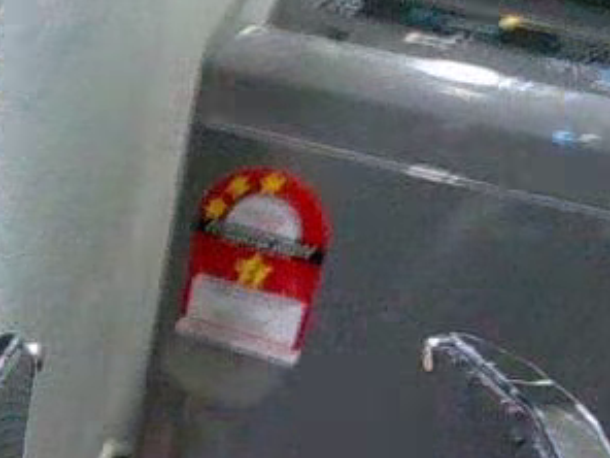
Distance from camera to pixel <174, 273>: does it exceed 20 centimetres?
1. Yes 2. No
1
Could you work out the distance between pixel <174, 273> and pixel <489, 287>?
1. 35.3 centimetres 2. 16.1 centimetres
2
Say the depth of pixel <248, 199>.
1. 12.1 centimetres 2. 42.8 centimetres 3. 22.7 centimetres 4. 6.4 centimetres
2
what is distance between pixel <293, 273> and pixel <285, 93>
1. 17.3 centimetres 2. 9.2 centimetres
2
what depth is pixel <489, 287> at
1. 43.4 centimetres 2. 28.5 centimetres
1
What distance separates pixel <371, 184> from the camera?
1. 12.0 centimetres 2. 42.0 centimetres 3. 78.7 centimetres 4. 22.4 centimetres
2
